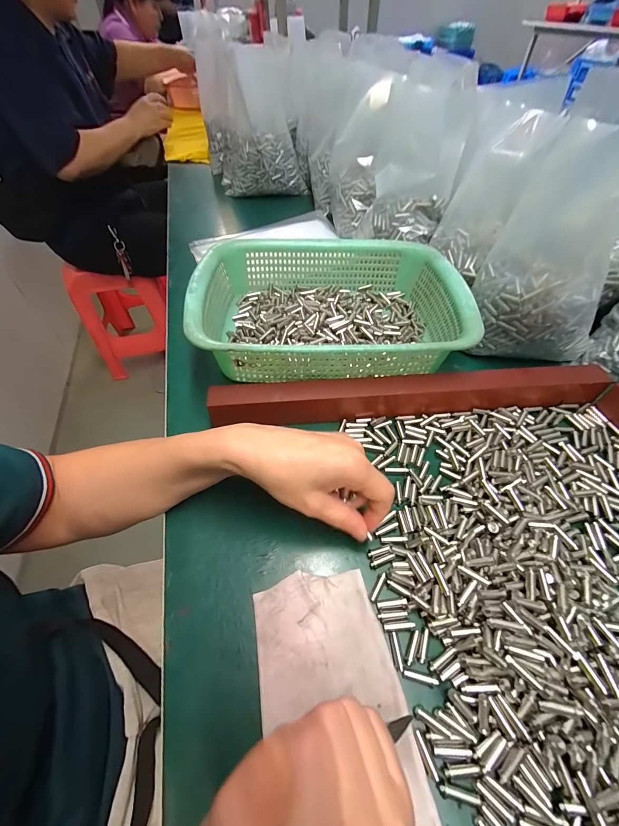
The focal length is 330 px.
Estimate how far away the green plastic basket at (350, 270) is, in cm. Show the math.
Edges: (184, 310), (479, 310)
Real size ≈ 35.3 cm
Size in the image = 479 - 184 = 295 px
Depth = focal length × real size / size in the image = 330 × 35.3 / 295 = 39.5 cm
